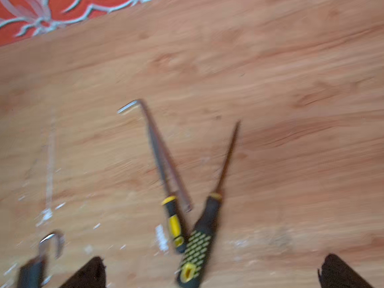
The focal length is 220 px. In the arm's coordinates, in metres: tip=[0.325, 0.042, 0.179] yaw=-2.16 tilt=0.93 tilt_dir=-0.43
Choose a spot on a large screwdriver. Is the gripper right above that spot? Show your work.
Large screwdriver: pixel (196, 253)
Where the gripper would land: (246, 258)
Error right in the image ≈ -0.048 m
Error up in the image ≈ 0.004 m
Image right, in the arm's axes = (cos(yaw), sin(yaw)) = (cos(-2.16), sin(-2.16)) = (-0.556, -0.831)
Image up, in the arm's axes = (-sin(yaw), cos(yaw)) = (0.831, -0.556)
Move = error right × image right + error up × image up = -0.048 × (-0.556, -0.831) + 0.004 × (0.831, -0.556) = (0.030, 0.038) m
Goal = tip + move = (0.325, 0.042) + (0.030, 0.038) = (0.355, 0.080) m
Distance to move = √(0.030² + 0.038²) = 0.048 m
Lined up (within 0.02 m)? 0.048 ≥ 0.02, so no
